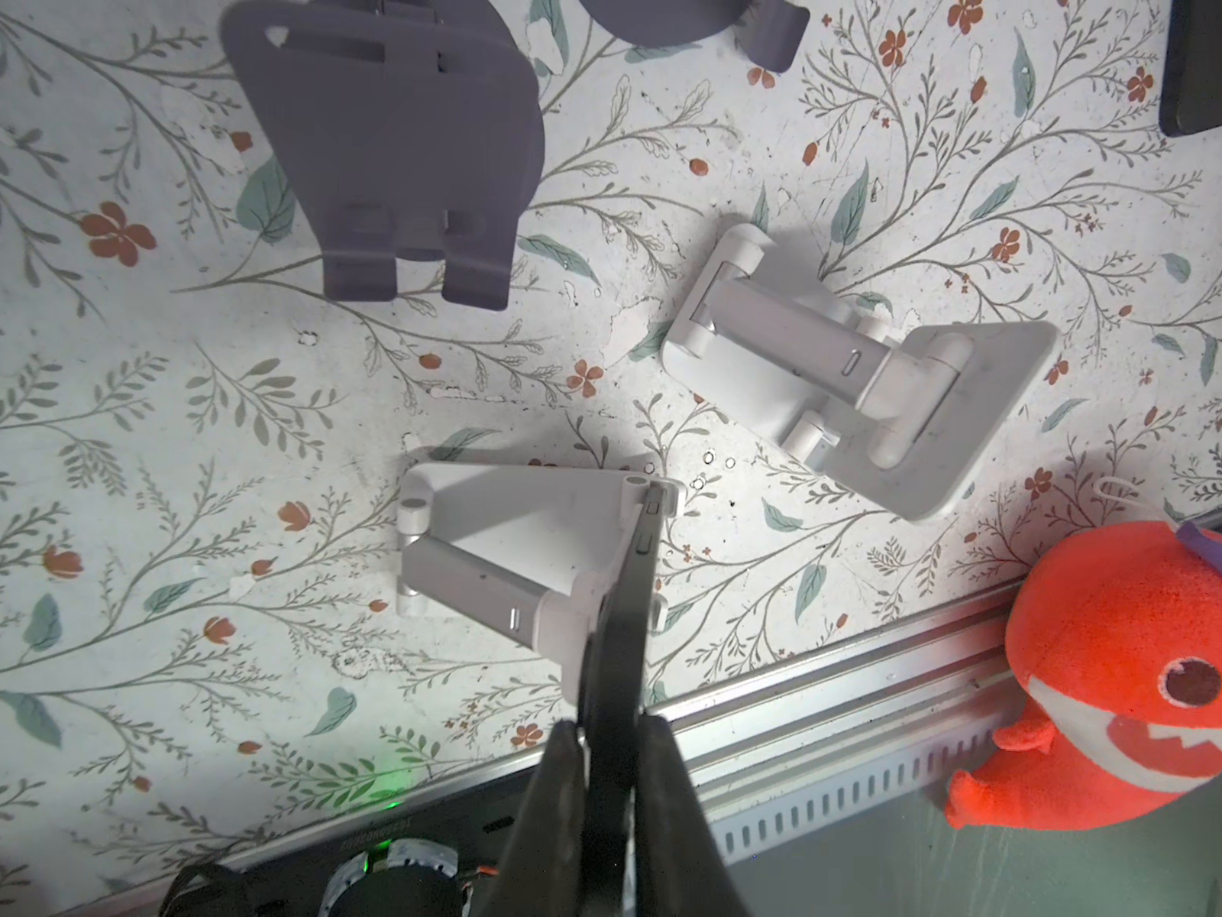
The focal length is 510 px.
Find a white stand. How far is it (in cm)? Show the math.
Location: (884, 412)
Edge pixels: (700, 274), (996, 431)
Size in pixels = sqrt((996 - 700)**2 + (431 - 274)**2) = 335 px
Actual size ~ 11.2 cm
Depth = focal length * actual size / size in pixels = 510 * 11.2 / 335 = 17.1 cm
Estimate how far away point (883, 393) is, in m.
0.166
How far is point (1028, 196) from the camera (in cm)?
24.3
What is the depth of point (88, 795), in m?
0.220
